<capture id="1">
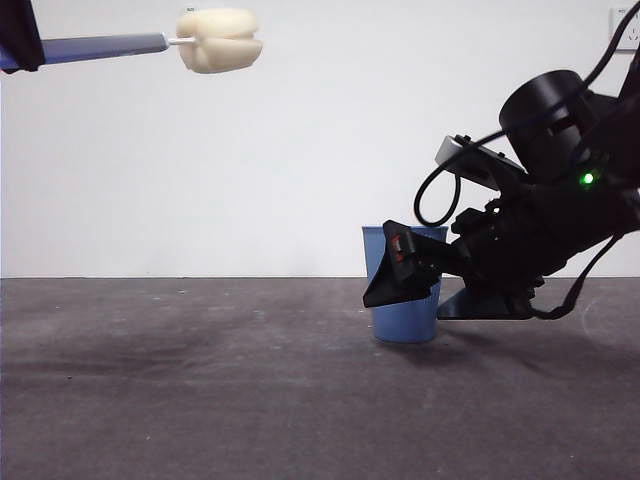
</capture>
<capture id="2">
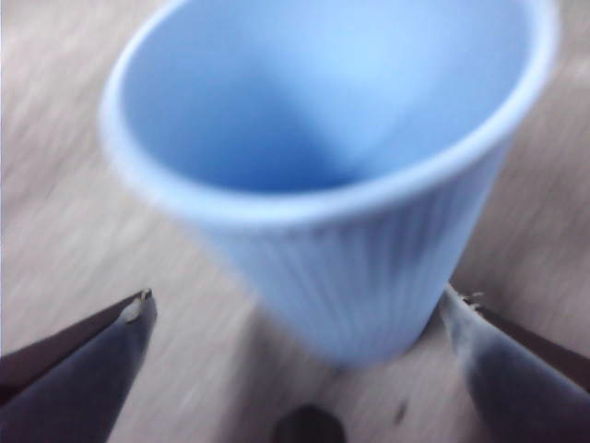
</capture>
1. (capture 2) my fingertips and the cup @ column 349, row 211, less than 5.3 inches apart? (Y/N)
Y.
